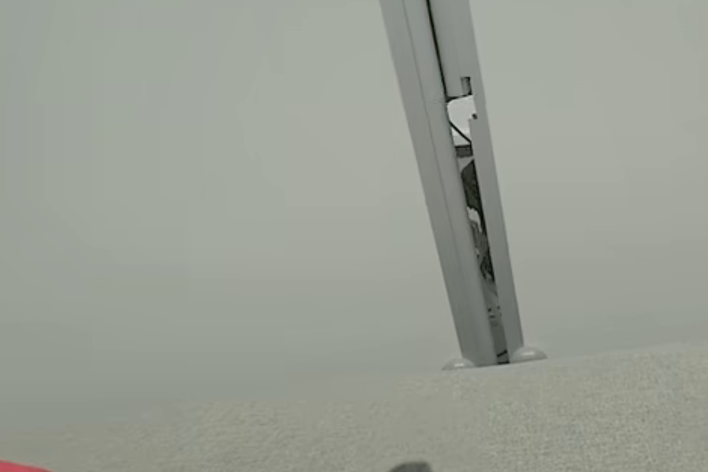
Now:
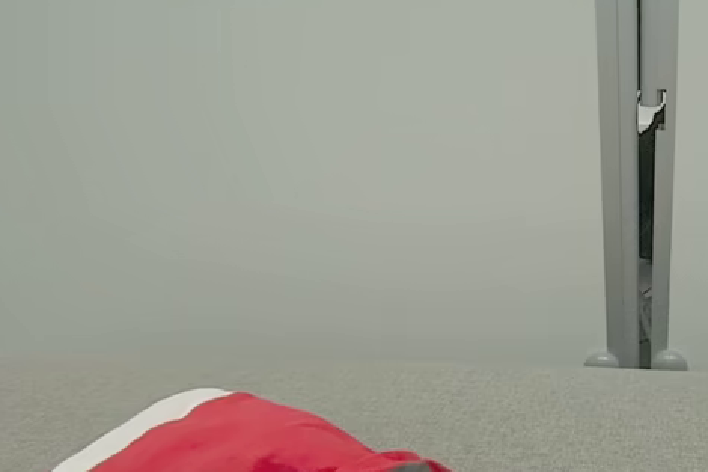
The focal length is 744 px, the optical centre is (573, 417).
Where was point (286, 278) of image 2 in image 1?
[103, 331]
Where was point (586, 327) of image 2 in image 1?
[437, 336]
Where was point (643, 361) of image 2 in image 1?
[504, 363]
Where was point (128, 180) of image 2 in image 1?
out of view
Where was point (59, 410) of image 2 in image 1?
out of view
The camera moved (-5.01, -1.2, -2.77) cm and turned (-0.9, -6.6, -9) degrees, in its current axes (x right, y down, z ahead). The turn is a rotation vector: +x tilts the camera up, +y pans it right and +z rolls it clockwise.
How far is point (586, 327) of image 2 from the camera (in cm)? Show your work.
Same point in image 1: (437, 336)
Lens distortion: small
Without the rotation = (437, 336) rotated by (0.9, 6.6, 9) degrees = (539, 312)
Shift in x = 539 - 586 = -47 px
Pixels from centre = 539 - 573 = -34 px
Depth = (focal length · move right - pixels from centre · move ahead) / shift = (744 · (-5.01) - (-34) · (-2.77)) / (-47) = (-3727.44 - 94.18) / (-47) = -3821.62 / (-47) = 81.3 cm
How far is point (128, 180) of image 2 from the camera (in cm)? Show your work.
Same point in image 1: out of view, so can't triangulate
Depth ≈ 78.9 cm
